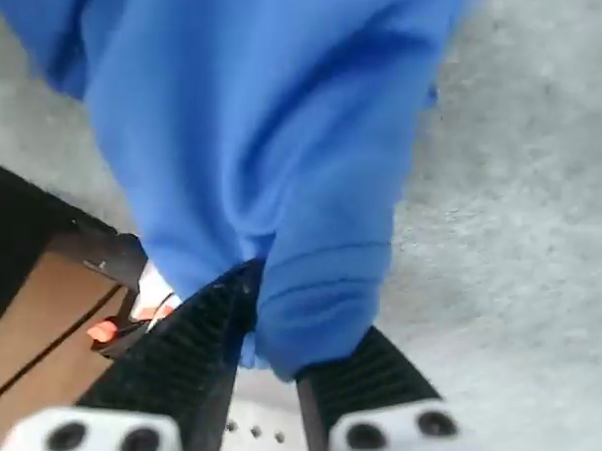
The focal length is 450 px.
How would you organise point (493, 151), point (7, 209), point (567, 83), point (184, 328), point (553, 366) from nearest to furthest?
point (184, 328)
point (567, 83)
point (493, 151)
point (7, 209)
point (553, 366)

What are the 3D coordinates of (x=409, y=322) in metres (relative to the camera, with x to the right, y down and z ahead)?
(0.057, 0.051, 0.241)

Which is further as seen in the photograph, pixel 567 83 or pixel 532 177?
pixel 532 177

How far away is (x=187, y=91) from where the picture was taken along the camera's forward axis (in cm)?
13.0

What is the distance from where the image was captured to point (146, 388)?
0.086 m

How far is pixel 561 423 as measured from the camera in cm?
31.6

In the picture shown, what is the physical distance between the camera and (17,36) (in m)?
0.141

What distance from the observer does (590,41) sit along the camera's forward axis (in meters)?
0.122

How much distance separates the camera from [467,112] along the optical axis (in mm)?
143

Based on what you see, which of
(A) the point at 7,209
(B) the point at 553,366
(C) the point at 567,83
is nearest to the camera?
(C) the point at 567,83

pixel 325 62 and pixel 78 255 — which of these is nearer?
pixel 325 62

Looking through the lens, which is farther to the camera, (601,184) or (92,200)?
(92,200)

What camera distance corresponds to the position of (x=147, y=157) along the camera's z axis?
146 mm

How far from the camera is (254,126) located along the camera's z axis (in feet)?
0.408

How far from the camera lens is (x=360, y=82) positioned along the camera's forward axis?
11.4 centimetres

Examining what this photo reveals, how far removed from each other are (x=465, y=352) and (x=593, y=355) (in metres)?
0.064

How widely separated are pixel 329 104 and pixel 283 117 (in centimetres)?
1.4

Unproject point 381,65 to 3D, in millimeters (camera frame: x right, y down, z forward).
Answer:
(20, -40, 113)

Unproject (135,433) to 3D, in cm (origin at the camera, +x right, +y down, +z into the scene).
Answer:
(-2.7, 3.4, 7.4)

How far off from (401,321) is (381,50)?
164 mm

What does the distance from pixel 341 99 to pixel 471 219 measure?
0.295 feet

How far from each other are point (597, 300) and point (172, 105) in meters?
0.199

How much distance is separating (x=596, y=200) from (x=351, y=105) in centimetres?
10.7
